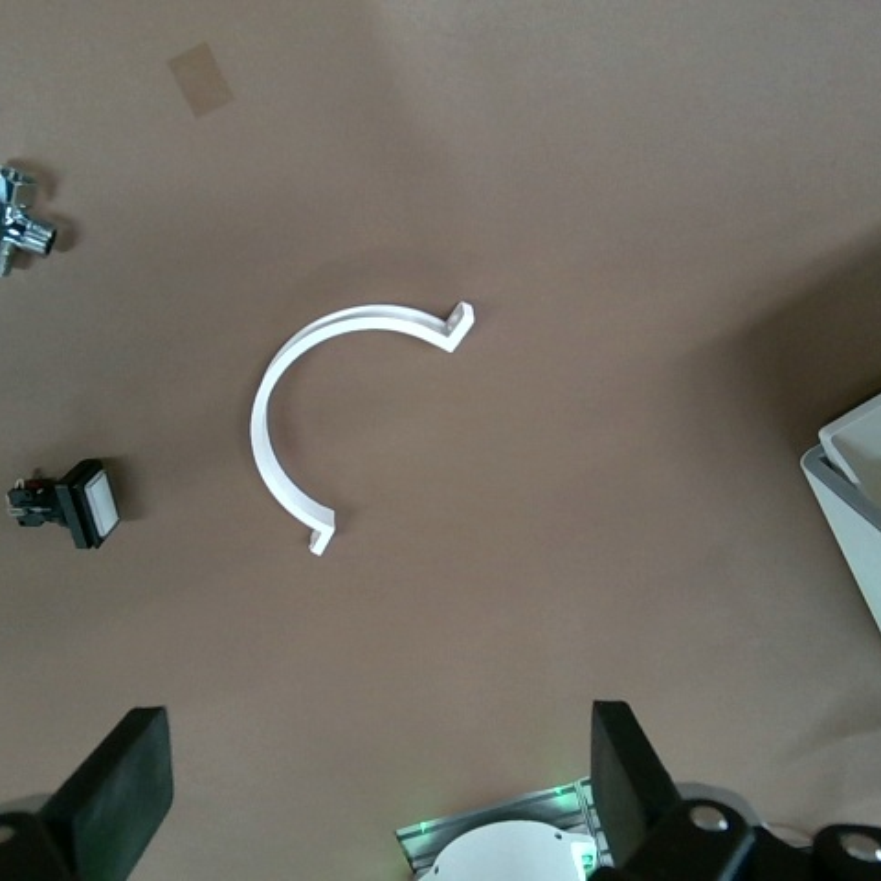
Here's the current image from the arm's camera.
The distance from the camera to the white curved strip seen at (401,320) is 0.44 m.
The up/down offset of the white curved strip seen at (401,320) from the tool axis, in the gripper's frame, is 0.12 m up.
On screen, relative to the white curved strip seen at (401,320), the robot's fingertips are lower.
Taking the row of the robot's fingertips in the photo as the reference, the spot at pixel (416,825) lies below it.
